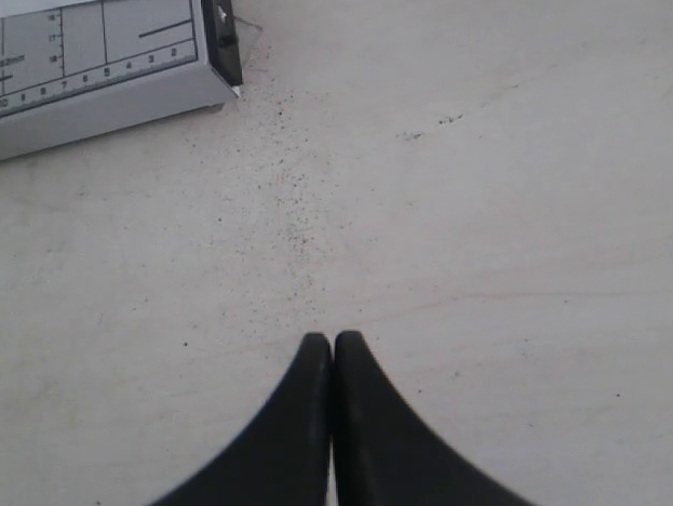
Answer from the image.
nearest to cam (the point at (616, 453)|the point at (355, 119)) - the point at (616, 453)
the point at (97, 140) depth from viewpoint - 254 mm
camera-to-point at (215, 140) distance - 239 mm
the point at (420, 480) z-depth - 66 mm
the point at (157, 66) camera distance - 207 mm
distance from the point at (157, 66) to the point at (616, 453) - 218 mm
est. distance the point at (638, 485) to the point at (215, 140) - 209 mm
